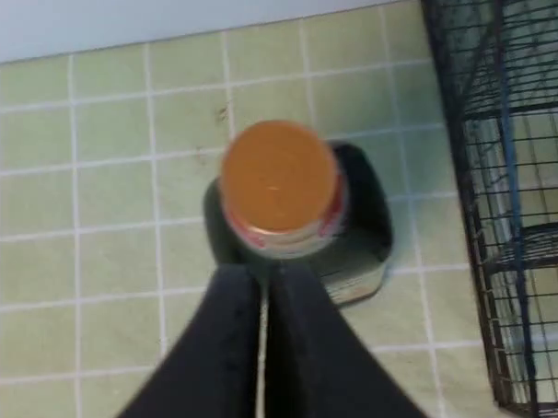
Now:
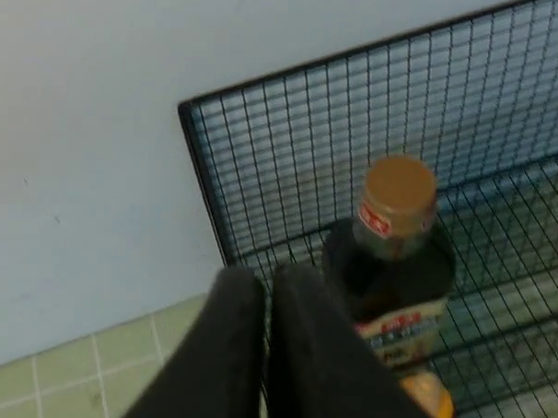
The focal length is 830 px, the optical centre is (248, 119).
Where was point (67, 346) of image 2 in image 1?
[190, 41]
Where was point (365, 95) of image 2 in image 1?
out of view
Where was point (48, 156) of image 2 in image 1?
out of view
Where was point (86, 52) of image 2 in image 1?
out of view
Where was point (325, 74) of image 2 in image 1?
out of view
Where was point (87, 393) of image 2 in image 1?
[209, 104]
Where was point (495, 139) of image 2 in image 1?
out of view
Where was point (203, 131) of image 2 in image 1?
out of view
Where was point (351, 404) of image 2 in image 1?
on the gripper
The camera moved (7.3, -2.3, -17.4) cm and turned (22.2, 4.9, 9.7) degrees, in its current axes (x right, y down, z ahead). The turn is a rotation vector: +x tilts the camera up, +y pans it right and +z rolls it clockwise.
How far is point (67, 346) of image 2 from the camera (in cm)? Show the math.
Match in image 1: (190, 41)
Lens distortion: small
Without the rotation = (190, 41) rotated by (-22.2, -4.9, -9.7) degrees = (129, 388)
Disparity in x = 129 − 67 = 62 px
Pixels from centre = 129 − 248 = -119 px
Depth = (focal length × move right − pixels from centre × move ahead) ÷ disparity = (830 × 7.3 − (-119) × (-17.4)) ÷ 62 = (6059 − 2070.6) ÷ 62 = 3988.4 ÷ 62 = 64.3 cm
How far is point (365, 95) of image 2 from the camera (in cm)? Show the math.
Match in image 1: out of view, so can't triangulate
Depth ≈ 51.8 cm
